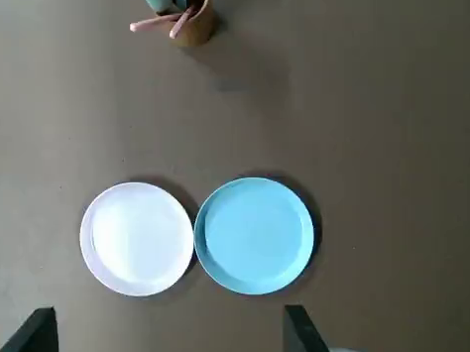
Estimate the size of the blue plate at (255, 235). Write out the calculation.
Real span ~ 18.6 cm
Edges: (194, 235), (315, 235)
Span in pixels = 315 - 194 = 121 px
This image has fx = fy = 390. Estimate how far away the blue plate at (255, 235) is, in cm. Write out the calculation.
Distance = focal length * real span / span in pixels = 390 * 18.6 / 121 = 60.0 cm
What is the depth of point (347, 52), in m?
0.57
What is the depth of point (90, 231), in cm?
62.7
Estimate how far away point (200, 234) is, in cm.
60.7
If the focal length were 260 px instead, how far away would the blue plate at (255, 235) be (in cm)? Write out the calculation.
Distance = focal length * real span / span in pixels = 260 * 18.6 / 121 = 40.0 cm
